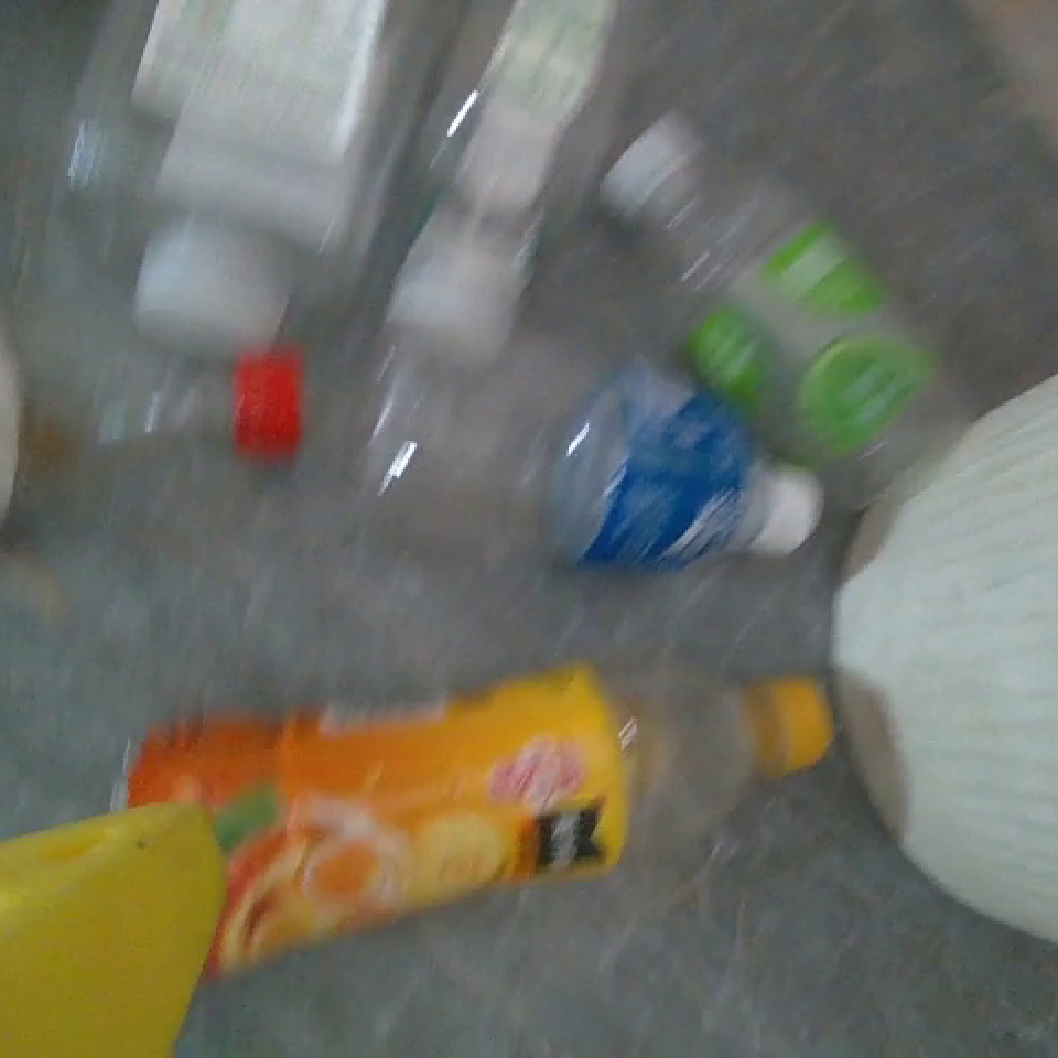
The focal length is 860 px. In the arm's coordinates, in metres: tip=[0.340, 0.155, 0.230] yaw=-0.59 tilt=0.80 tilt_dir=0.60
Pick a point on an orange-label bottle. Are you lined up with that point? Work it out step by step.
Orange-label bottle: at (408, 816)
Where the gripper would land if lowered vertically: (448, 797)
Gap right in the image ≈ -0.010 m
Gap up in the image ≈ -0.004 m
Image right, in the arm's axes = (cos(yaw), sin(yaw)) = (cos(-0.59), sin(-0.59)) = (0.831, -0.556)
Image up, in the arm's axes = (-sin(yaw), cos(yaw)) = (0.556, 0.831)
Move = gap right · image right + gap up · image up = -0.010 · (0.831, -0.556) + (-0.004) · (0.556, 0.831) = (-0.011, 0.002) m
New position = tip + move = (0.340, 0.155) + (-0.011, 0.002) = (0.329, 0.157) m
Distance to move = √((-0.011)² + 0.002²) = 0.011 m
Lined up (within 0.02 m)? 0.011 < 0.02, so yes
